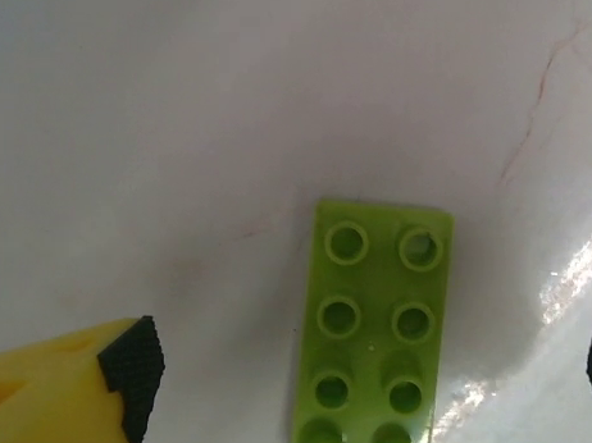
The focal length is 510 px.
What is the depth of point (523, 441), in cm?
12.4
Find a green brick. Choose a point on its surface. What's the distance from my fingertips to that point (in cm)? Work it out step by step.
Where the fingertips would meet: at (371, 341), depth ≈ 9.4 cm
Green brick: at (381, 257), depth ≈ 11.1 cm
Forward = object depth − fingertip depth = 11.1 − 9.4 = 1.7 cm
Right of the fingertips ≈ 0.2 cm
Down from the fingertips ≈ -1.2 cm
Straight-line distance = √(forward² + right² + down²) = √(1.7² + 0.2² + (-1.2)²) = 2.1 cm
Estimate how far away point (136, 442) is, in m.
0.087
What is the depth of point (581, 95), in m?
0.124
